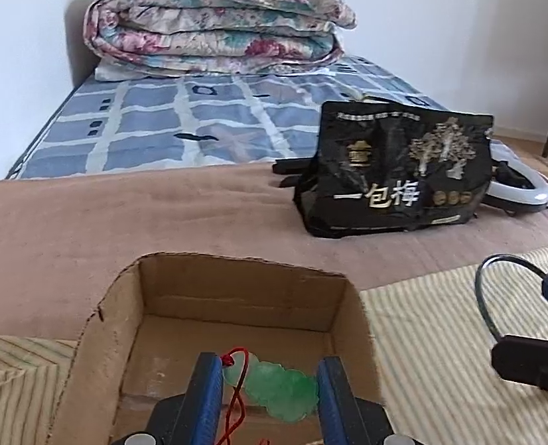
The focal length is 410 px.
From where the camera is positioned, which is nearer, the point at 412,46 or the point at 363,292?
the point at 363,292

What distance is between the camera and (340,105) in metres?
0.39

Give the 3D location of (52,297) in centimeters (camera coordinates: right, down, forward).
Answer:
(-20.0, 6.4, 32.7)

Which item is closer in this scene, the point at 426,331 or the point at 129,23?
the point at 426,331

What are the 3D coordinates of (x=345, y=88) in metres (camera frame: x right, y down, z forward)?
(0.191, -0.363, 1.053)

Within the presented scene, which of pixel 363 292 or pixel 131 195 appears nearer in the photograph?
pixel 363 292

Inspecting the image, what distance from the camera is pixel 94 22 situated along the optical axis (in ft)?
2.86

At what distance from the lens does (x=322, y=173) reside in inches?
16.02

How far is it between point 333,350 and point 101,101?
81.6cm

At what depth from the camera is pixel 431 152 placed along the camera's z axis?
43.4cm

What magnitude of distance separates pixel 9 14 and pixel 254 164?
50.3 centimetres

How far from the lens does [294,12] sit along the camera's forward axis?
100.6cm

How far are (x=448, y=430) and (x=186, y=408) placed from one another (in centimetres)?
24.6

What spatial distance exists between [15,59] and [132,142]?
0.915 ft

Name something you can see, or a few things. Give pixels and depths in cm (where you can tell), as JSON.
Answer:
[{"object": "green jade pendant", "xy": [282, 389], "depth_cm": 11.8}, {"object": "black printed bag", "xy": [397, 177], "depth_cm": 43.5}, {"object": "folded floral quilt", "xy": [219, 18], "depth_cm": 99.0}, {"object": "open cardboard box", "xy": [106, 348], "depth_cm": 24.1}, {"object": "bangle", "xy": [478, 286]}]

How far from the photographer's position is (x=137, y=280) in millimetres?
290

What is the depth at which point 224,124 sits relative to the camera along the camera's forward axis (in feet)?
2.37

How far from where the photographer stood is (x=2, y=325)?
0.945 feet
